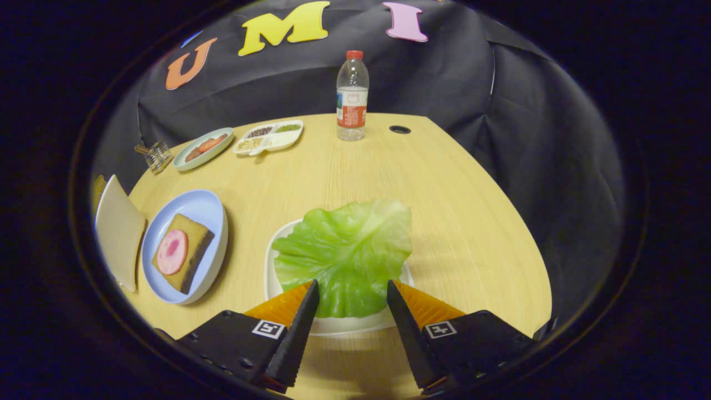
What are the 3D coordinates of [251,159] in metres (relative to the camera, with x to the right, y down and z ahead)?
(-0.214, -0.101, 0.295)

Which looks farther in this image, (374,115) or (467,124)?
(467,124)

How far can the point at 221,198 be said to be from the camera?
8.80 inches

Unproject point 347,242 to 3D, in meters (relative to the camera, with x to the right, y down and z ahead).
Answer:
(-0.012, 0.040, 0.161)

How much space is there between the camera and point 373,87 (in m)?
0.530

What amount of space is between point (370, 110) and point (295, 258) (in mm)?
671

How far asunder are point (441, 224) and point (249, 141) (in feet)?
1.427

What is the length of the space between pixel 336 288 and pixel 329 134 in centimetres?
35.2

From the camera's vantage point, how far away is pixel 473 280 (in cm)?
15.5

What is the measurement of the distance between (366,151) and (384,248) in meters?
0.221

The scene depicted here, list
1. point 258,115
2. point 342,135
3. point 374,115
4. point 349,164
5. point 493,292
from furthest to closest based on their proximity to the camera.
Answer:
point 258,115
point 374,115
point 342,135
point 349,164
point 493,292

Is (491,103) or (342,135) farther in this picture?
(491,103)

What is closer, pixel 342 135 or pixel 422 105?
pixel 342 135

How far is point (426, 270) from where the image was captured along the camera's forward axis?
0.551ft

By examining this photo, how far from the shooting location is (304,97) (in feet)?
1.711

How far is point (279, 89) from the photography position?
1.546 feet

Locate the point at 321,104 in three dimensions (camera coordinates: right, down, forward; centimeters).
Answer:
(-14.5, -42.8, 55.7)

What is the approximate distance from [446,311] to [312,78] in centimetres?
74.0

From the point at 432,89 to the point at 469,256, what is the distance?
718 millimetres

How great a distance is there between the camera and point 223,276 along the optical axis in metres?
0.145

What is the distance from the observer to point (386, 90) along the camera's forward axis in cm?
54.5

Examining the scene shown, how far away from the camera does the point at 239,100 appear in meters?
0.450

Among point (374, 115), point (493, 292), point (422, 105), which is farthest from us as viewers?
point (422, 105)
